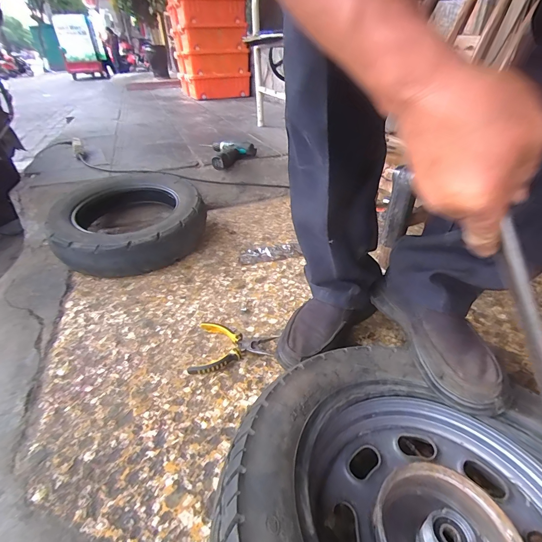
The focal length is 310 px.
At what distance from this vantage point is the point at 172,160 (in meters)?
1.156

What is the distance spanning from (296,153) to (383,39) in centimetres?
21.7

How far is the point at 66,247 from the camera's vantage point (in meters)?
0.688

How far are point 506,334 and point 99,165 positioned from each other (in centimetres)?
130.5

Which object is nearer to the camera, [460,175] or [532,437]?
[460,175]

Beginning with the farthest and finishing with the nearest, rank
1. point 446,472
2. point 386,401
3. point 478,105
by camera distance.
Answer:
point 386,401, point 446,472, point 478,105

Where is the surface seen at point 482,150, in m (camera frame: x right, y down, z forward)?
(0.127, -0.072, 0.188)

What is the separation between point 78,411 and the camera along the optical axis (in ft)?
1.554

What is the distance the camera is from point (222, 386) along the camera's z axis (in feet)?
1.634

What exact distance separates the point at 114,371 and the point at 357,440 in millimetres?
404

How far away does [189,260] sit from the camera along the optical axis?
0.802 metres

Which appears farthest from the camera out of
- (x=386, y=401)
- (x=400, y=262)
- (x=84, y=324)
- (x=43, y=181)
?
(x=43, y=181)

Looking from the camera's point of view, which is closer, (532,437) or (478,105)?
(478,105)

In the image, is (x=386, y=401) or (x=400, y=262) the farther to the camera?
(x=400, y=262)

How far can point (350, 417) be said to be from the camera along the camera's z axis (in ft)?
1.216

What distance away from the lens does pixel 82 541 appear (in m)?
0.347

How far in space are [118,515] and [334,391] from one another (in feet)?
0.948

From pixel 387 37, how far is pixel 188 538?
49.1cm

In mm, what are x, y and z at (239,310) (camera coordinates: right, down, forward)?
(-66, 80, 641)

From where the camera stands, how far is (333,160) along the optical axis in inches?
14.34

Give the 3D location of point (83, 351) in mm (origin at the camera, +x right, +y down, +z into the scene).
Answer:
(-341, 147, 569)

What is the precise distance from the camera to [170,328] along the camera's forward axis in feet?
1.995

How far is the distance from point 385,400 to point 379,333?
198mm
